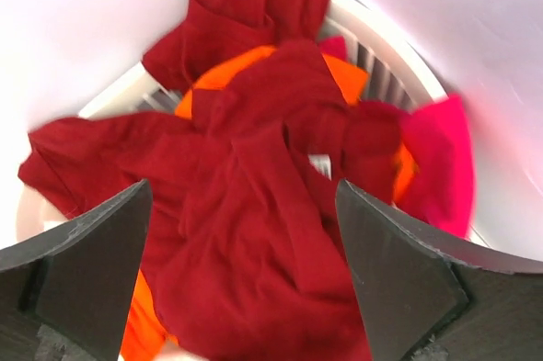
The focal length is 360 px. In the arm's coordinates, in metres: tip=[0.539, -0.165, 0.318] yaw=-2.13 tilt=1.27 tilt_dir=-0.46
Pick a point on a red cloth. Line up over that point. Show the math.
Red cloth: at (253, 7)
Where the gripper would land: (290, 230)
Offset right in the image ≈ -0.027 m
Offset up in the image ≈ 0.214 m
Image right, in the arm's axes = (cos(yaw), sin(yaw)) = (cos(-2.13), sin(-2.13)) = (-0.531, -0.848)
Image up, in the arm's axes = (-sin(yaw), cos(yaw)) = (0.848, -0.531)
Move = offset right × image right + offset up × image up = -0.027 × (-0.531, -0.848) + 0.214 × (0.848, -0.531) = (0.196, -0.091) m
Goal = tip + move = (0.539, -0.165) + (0.196, -0.091) = (0.735, -0.256) m
Length of the move = √(0.196² + (-0.091)²) = 0.216 m
Lined up before the move (within 0.02 m)? 0.216 ≥ 0.02, so no
